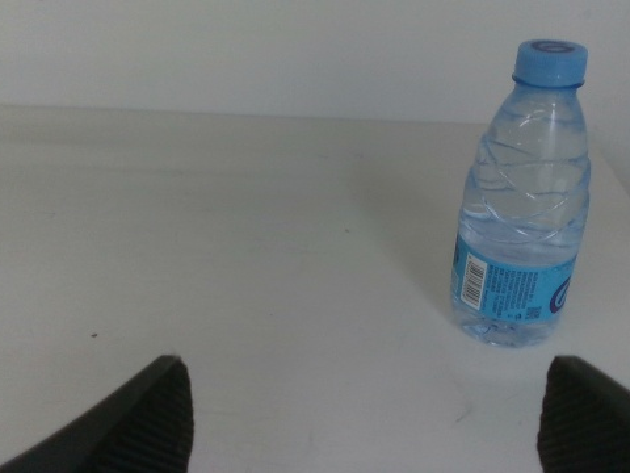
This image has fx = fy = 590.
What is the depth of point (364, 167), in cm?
53.8
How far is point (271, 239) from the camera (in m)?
0.436
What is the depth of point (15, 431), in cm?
29.1
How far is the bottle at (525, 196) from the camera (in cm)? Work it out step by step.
Real size ≈ 16.2 cm
Edges: (501, 344), (552, 41)
Size in the image = √((552 − 501)² + (344 − 41)²) = 307 px
Depth = focal length × real size ÷ size in the image = 590 × 16.2 ÷ 307 = 31.1 cm
